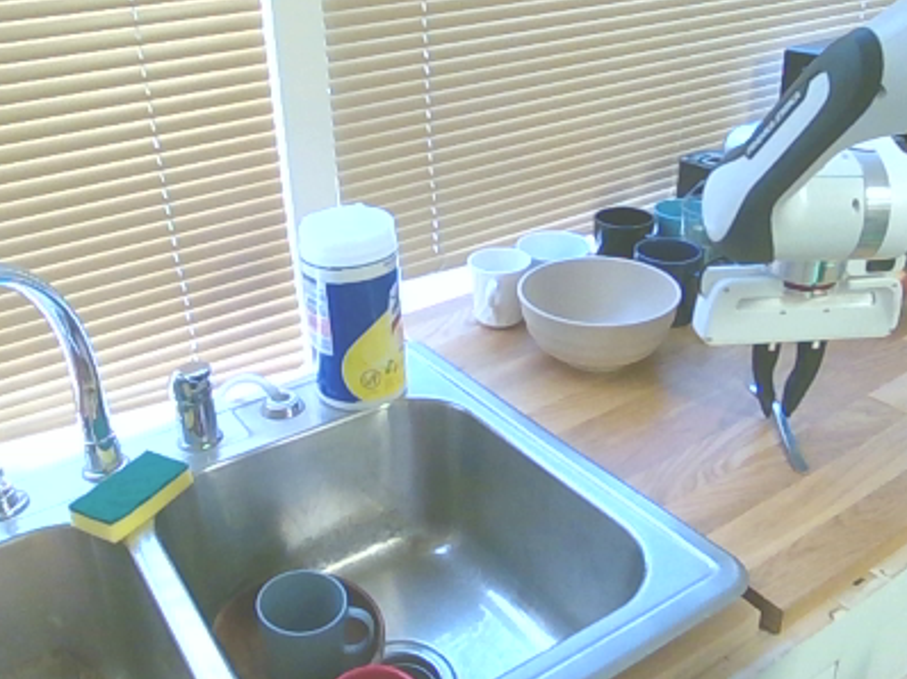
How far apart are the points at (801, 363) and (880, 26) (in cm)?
44.1
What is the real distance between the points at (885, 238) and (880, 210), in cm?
2.5
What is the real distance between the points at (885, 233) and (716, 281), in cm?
17.7
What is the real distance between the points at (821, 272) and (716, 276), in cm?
9.3
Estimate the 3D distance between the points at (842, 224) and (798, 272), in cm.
13.1
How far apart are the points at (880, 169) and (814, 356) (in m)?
0.260
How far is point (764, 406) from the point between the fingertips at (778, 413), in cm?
2.9
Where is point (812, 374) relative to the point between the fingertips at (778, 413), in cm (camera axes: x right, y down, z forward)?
2.2, -4.5, -3.2
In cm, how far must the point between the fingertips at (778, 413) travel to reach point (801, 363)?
6.6
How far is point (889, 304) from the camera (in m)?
0.884
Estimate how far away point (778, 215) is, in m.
0.713
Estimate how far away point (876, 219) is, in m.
0.719
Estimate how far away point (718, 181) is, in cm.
74.7
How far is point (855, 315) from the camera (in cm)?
89.1
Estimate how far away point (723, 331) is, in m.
0.893
